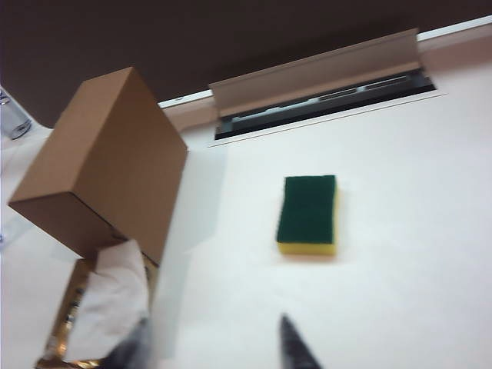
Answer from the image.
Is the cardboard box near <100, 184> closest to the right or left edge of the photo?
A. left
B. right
A
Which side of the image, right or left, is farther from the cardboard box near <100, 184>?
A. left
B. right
B
